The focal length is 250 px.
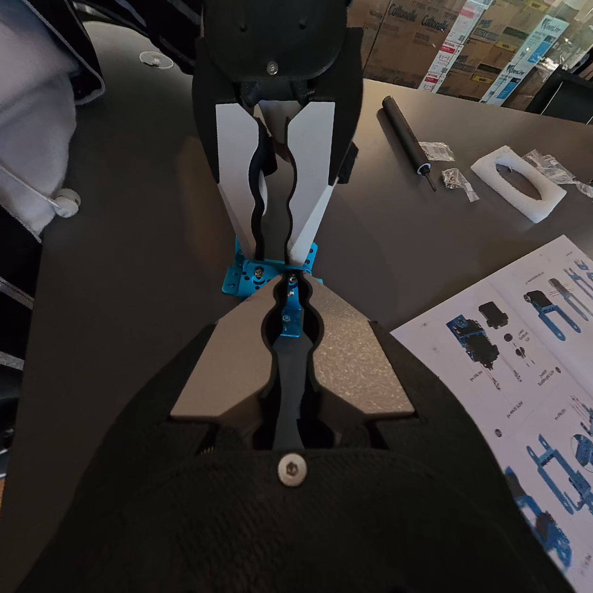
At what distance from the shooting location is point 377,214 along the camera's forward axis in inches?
10.08

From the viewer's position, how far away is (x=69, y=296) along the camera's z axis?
0.15 meters

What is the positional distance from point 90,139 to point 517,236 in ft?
1.49

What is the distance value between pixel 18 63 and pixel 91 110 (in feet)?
0.28

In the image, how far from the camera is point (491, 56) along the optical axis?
101.50 inches

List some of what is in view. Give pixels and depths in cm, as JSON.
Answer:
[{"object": "thin upright blue plate", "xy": [292, 317], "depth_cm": 15.6}, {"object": "black screwdriver", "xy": [404, 134], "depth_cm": 33.1}]

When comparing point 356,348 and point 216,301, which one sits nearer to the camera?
point 356,348

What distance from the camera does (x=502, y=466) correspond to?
0.538ft

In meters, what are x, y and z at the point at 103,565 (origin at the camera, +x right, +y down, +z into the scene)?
(-0.030, 0.042, 0.039)

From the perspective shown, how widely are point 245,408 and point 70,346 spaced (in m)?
0.13

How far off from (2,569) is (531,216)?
530 mm

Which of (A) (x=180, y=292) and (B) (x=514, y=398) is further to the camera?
(B) (x=514, y=398)

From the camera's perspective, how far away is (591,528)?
0.16m

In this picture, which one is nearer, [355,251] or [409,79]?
[355,251]

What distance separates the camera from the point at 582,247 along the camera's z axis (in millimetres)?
334

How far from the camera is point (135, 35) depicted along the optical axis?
0.29m

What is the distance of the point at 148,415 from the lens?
0.06m

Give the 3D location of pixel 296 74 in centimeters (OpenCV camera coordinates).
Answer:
(0.0, -11.2, 12.6)
